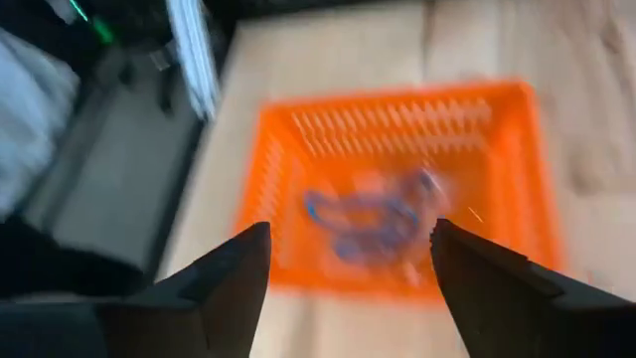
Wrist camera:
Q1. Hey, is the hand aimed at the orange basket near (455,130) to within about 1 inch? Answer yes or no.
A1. No

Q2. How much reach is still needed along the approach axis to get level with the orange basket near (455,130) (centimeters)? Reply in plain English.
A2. The along-axis distance from the fingertips to the orange basket near (455,130) works out to 9.8 centimeters.

